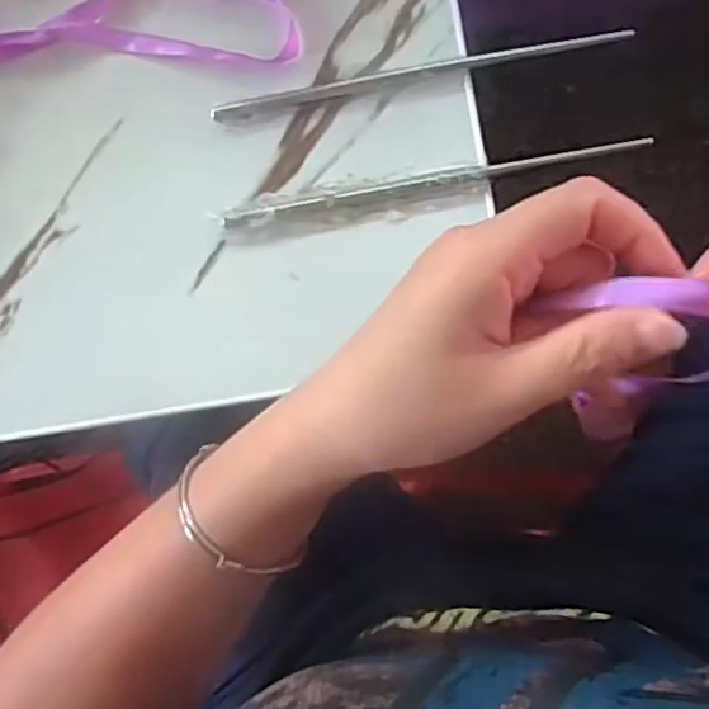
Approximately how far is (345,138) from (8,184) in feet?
0.52

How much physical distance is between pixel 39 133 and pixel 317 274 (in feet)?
0.48

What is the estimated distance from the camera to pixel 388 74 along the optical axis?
0.33 meters

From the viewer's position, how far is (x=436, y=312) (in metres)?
0.22

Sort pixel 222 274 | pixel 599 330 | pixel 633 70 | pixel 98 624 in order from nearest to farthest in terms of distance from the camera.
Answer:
pixel 599 330 → pixel 98 624 → pixel 222 274 → pixel 633 70

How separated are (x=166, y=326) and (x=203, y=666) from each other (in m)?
0.14

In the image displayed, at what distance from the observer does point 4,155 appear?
0.35 meters

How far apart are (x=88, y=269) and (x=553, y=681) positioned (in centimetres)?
25.3

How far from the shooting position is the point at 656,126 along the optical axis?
39.84 inches

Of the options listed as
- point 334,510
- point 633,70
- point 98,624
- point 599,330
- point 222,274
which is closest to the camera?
point 599,330

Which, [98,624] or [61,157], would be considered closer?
[98,624]

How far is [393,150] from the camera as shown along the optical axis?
33.0 centimetres

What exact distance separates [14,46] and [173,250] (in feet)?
0.41

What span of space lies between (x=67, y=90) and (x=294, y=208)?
0.409 feet

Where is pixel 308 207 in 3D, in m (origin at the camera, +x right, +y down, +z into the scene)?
(-0.020, -0.063, 0.326)

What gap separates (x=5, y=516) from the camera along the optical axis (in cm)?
60.9

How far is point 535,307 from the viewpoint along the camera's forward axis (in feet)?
0.78

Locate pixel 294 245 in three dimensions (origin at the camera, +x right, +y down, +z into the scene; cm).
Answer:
(-2.6, -4.8, 33.1)

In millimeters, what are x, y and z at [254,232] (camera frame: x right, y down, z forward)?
(-43, -53, 330)

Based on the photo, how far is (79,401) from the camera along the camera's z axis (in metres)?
0.34

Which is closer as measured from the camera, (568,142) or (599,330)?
(599,330)

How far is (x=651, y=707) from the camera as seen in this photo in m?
0.22

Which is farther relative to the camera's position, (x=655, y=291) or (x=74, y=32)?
(x=74, y=32)
